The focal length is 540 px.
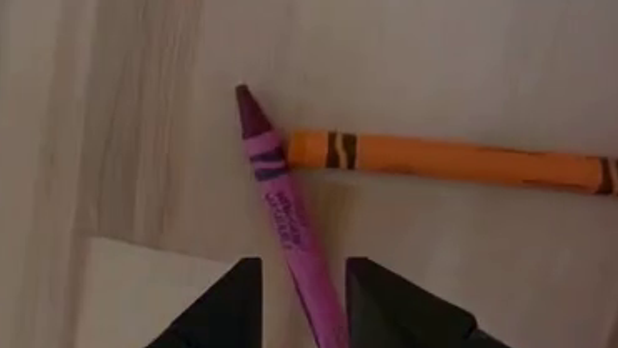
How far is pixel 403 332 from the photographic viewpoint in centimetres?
7.6

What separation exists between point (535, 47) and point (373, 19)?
3.7 centimetres

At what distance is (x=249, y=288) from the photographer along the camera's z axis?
87 millimetres

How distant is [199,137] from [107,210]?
1.20 inches

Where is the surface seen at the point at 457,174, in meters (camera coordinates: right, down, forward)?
(0.034, 0.000, 0.128)

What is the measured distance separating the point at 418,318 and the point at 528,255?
0.222 feet

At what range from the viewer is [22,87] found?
5.04 inches

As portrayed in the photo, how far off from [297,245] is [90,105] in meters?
0.061

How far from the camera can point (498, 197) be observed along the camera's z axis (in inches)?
5.21

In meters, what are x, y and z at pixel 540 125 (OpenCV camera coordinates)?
(0.053, -0.011, 0.130)

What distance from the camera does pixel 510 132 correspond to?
5.11 inches

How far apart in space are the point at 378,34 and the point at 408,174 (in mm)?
33

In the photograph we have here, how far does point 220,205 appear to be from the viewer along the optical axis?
0.133 m

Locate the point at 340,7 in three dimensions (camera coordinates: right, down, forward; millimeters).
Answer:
(7, -38, 125)

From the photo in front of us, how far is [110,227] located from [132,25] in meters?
0.050

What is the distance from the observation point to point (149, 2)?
0.410 ft

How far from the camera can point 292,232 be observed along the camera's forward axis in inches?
5.09

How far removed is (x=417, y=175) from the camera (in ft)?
0.424
